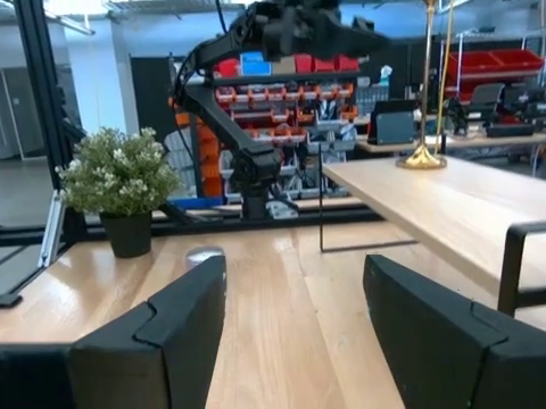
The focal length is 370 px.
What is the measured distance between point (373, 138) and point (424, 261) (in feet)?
6.082

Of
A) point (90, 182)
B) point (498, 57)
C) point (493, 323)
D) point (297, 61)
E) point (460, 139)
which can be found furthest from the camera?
point (498, 57)

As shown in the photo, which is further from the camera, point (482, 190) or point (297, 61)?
point (297, 61)

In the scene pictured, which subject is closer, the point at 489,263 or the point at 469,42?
the point at 489,263

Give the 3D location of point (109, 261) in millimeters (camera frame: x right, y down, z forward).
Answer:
(-278, 98, 609)

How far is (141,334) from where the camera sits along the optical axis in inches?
2.33

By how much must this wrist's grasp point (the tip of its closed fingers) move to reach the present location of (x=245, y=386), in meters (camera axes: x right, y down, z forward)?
(-0.032, 0.148, 0.222)

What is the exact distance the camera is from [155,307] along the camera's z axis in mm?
69

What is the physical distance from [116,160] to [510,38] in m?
5.225

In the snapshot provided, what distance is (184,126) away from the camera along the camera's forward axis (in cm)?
279.5

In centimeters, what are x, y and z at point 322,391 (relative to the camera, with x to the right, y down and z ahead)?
(4.3, 16.5, 32.3)

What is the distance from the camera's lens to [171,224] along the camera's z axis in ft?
2.357

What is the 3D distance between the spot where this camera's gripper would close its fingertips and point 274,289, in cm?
40.3

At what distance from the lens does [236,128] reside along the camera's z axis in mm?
732

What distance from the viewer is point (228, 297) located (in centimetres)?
48.3

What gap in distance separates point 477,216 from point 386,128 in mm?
2062

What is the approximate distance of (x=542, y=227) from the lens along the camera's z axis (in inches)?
7.38

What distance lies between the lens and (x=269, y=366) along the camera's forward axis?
356 mm

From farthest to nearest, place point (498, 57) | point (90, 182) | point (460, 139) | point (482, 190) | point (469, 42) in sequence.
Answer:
point (469, 42) > point (498, 57) > point (460, 139) > point (90, 182) > point (482, 190)

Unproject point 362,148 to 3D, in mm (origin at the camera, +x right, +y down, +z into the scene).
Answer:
(560, -355, 2343)

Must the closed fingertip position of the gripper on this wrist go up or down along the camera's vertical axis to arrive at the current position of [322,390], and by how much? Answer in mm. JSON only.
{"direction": "down", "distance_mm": 146}

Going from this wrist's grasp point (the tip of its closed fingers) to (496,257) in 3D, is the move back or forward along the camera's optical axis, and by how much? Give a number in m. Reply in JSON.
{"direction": "forward", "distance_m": 0.124}

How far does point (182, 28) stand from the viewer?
4.379 metres

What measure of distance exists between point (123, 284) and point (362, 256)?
14.52 inches

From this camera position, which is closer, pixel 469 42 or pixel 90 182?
pixel 90 182

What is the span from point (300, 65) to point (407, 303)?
7.556ft

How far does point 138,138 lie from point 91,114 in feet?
14.109
